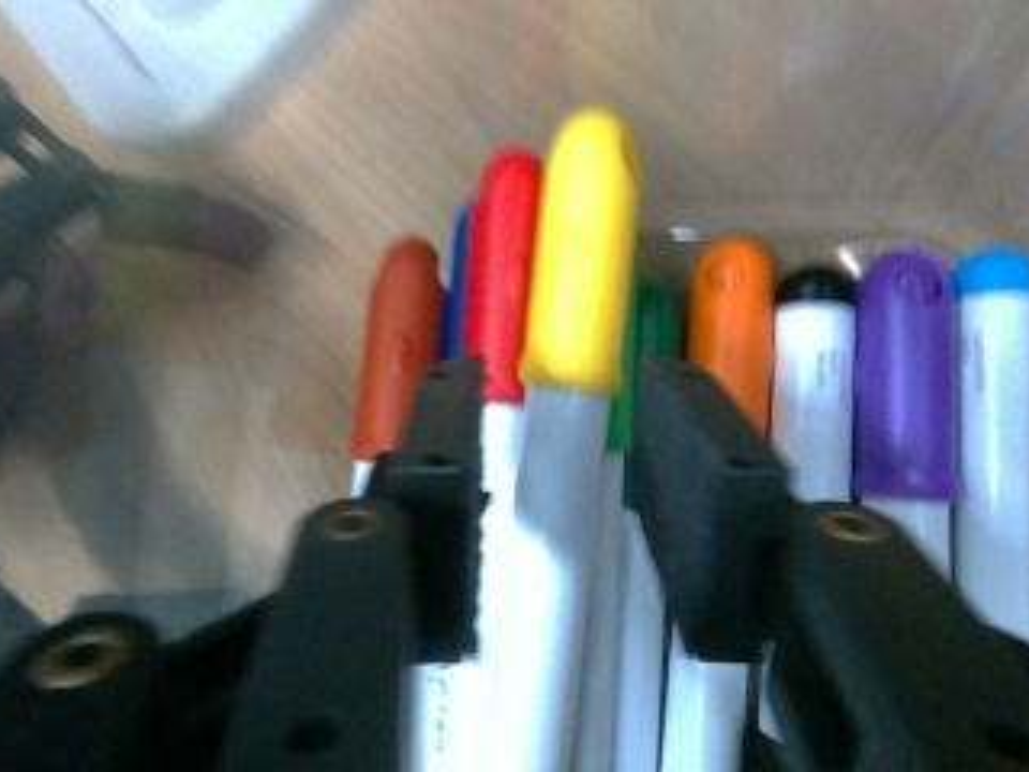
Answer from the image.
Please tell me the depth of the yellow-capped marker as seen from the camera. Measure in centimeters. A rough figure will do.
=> The range from the camera to the yellow-capped marker is 11 cm.
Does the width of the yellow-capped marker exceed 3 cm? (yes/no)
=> no
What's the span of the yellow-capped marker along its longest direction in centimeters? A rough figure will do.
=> The estimate for the length of the yellow-capped marker is 5 cm.
